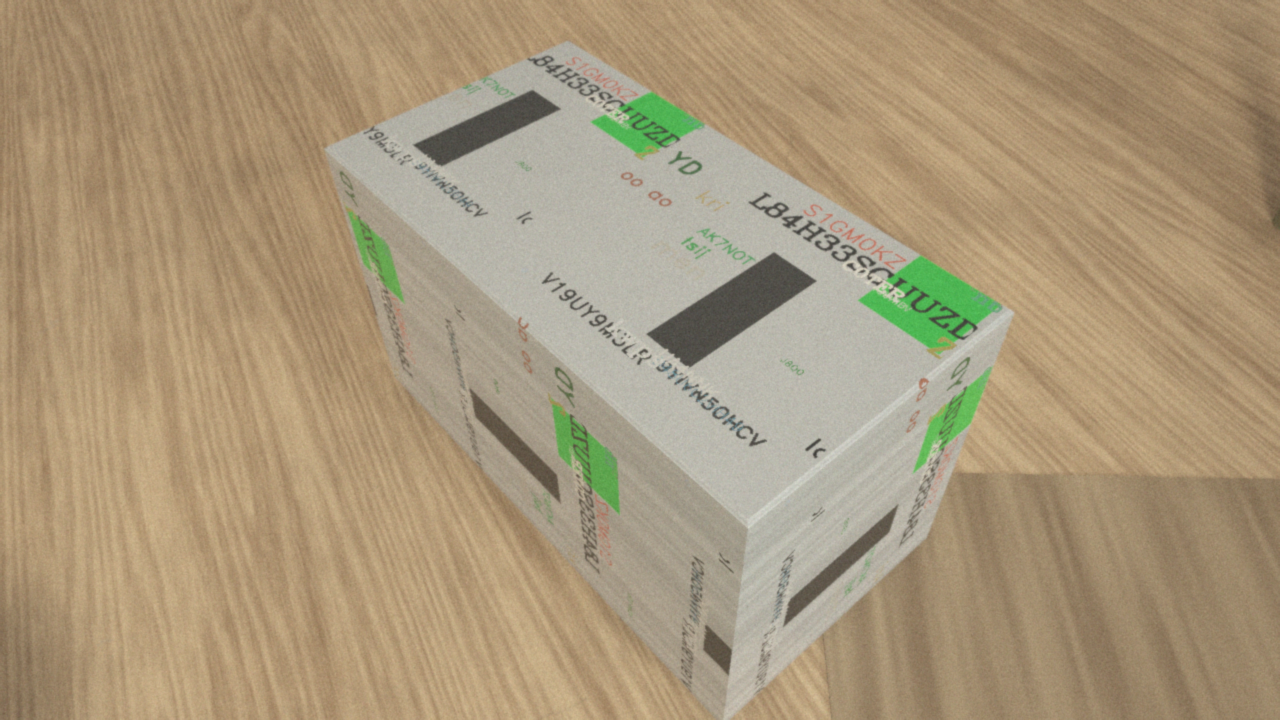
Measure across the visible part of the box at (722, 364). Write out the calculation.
Actual size ≈ 14.4 cm
Opposite edges: (462, 87), (903, 557)
Apparent size = √((903 − 462)² + (557 − 87)²) = 645 px
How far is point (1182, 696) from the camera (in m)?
0.195
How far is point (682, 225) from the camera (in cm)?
18.2
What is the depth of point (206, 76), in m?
0.364
